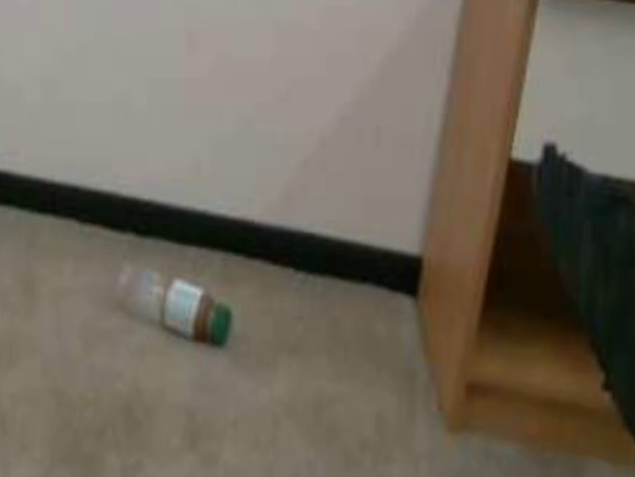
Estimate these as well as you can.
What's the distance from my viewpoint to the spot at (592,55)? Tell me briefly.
Roughly 83.3 cm.
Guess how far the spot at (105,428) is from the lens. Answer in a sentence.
I'd estimate 82.5 cm.
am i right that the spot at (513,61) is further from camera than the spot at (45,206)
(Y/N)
N
